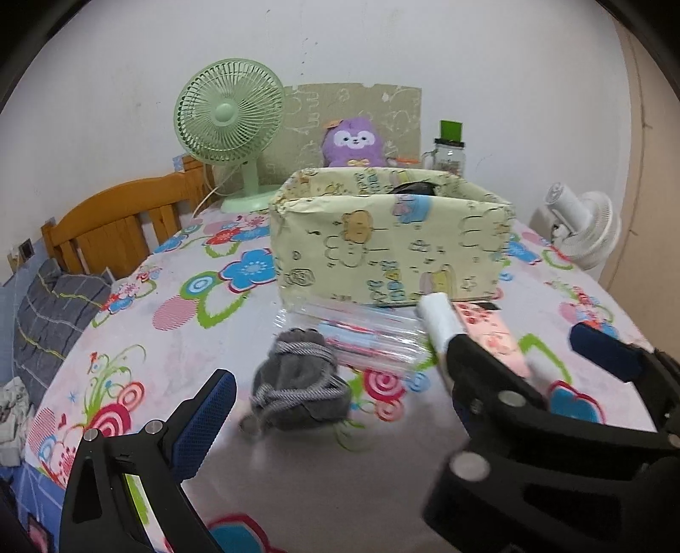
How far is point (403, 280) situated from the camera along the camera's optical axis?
0.674 ft

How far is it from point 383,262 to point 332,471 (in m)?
0.146

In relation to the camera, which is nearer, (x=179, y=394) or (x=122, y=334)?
(x=179, y=394)

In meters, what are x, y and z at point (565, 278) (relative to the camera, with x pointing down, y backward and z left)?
(-0.026, -0.262, -0.307)

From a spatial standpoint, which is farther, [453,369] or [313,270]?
[313,270]

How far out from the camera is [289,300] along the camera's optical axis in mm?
216

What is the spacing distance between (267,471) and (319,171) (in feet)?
0.978

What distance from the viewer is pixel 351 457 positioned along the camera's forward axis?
0.124 meters

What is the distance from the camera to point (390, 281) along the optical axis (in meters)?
0.206

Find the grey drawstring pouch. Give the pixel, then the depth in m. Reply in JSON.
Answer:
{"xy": [298, 383], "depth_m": 0.129}

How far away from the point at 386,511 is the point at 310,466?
0.048 metres

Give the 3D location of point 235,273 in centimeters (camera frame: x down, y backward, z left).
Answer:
(-2.8, -28.6, 12.4)

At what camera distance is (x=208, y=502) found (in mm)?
95

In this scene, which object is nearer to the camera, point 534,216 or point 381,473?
point 381,473

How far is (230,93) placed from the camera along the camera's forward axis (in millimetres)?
315

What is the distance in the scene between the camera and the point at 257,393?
0.123 metres

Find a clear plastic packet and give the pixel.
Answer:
(361, 336)

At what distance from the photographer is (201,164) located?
53.3cm

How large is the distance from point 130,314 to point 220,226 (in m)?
0.254
